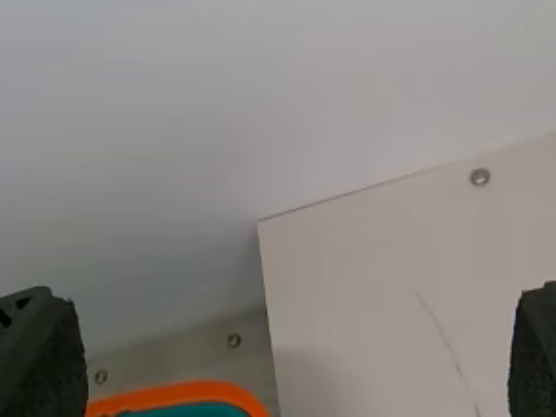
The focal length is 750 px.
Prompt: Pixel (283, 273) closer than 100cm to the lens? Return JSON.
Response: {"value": true}

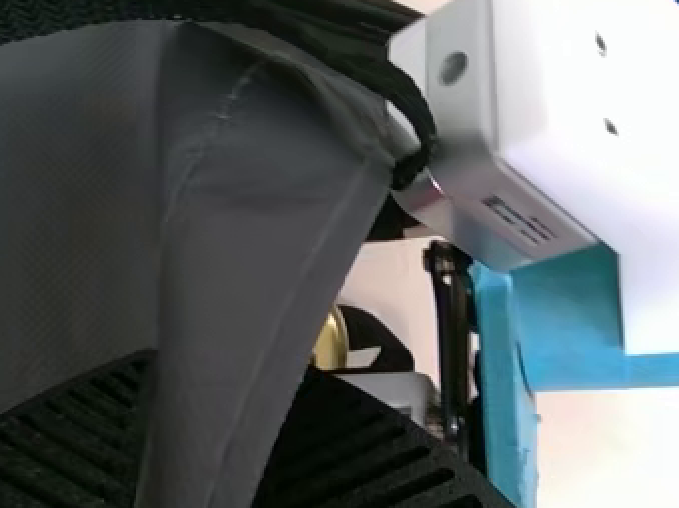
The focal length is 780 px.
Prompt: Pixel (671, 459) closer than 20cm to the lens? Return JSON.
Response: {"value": false}

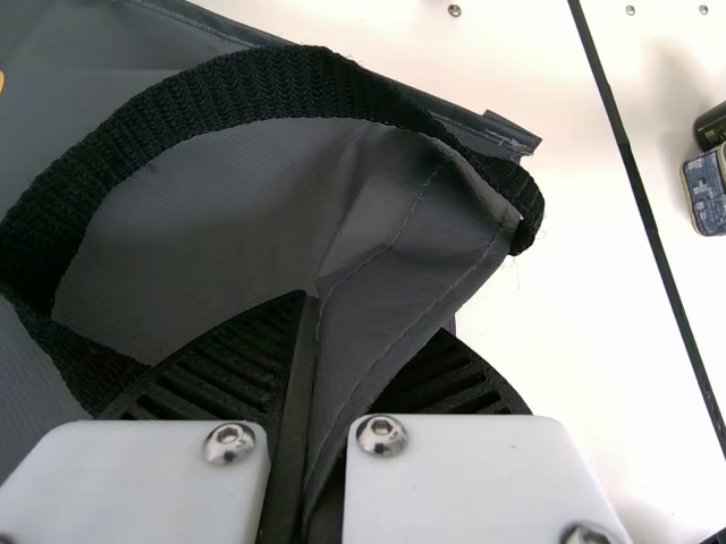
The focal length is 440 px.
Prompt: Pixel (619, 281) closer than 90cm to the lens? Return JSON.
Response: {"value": true}

